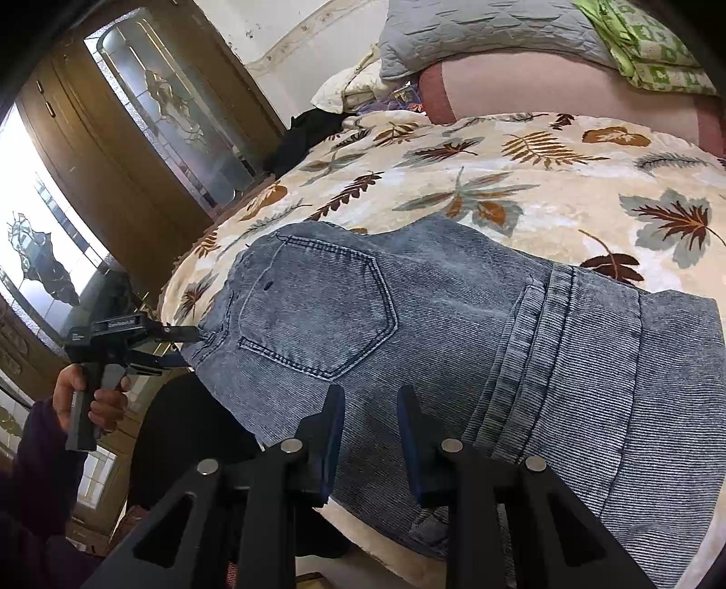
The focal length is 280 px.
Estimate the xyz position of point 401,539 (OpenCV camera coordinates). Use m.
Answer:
(0.018, 0.118, 0.114)

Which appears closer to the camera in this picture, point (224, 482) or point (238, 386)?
point (224, 482)

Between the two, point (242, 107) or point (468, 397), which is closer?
point (468, 397)

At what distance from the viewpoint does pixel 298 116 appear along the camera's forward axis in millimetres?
762

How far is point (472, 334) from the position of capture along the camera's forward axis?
0.164 metres

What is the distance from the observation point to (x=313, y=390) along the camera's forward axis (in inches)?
7.67

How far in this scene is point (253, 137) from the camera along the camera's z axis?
1060 millimetres

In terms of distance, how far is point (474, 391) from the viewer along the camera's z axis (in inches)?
5.72

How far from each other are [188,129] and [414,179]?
3.807 ft

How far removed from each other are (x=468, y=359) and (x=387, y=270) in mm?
90

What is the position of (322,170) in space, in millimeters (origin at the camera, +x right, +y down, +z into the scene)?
(-102, -338, 560)

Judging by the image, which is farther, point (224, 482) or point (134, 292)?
point (134, 292)

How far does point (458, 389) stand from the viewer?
0.495 ft

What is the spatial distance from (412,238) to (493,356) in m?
0.125

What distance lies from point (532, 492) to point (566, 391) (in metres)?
0.085

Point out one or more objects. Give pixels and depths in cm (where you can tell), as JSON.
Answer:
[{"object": "stitched hem band", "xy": [536, 354]}, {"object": "folded blue denim pants", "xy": [453, 326], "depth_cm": 17.3}, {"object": "back pocket", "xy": [317, 312], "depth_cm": 21.9}, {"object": "leaf-patterned blanket", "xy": [521, 181], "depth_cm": 26.6}, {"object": "green patterned cloth", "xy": [649, 49]}, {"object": "wooden cabinet", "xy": [105, 150]}]

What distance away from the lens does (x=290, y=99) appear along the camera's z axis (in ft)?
3.434

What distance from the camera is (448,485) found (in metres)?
0.065
